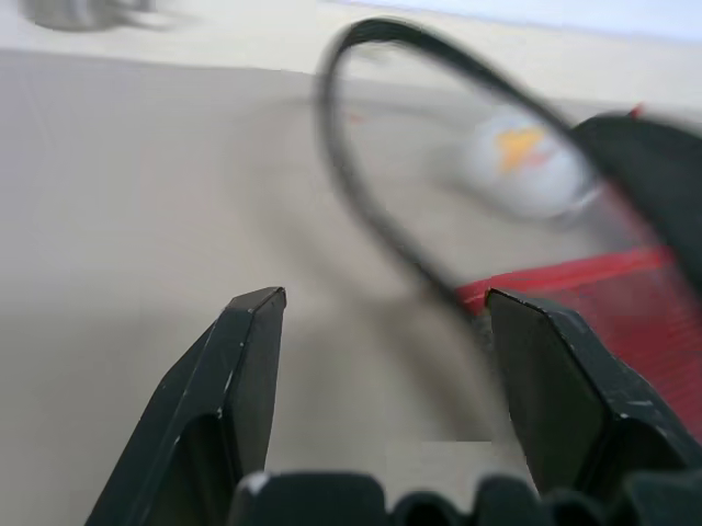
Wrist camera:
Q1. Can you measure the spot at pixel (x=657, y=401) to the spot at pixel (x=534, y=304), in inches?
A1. Looks like 1 inch.

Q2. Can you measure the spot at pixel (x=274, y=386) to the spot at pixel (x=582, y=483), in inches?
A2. Looks like 2 inches.

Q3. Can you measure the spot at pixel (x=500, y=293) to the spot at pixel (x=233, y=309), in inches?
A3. Looks like 2 inches.

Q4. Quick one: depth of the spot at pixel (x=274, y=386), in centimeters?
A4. 9 centimeters from the camera.

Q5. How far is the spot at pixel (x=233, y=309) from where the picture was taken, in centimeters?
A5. The depth is 8 centimeters.

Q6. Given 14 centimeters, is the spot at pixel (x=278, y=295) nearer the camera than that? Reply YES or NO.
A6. YES

